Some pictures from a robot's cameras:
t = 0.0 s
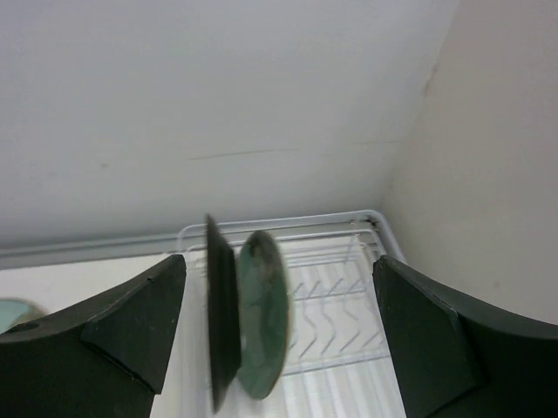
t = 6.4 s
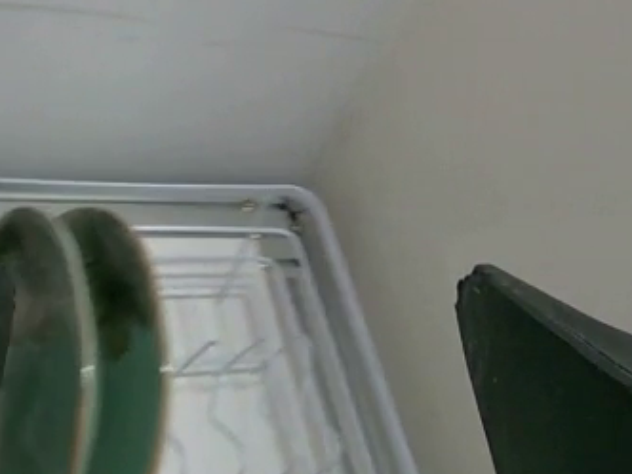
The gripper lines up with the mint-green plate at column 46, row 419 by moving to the left.
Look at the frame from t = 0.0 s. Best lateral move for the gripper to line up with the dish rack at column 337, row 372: right.
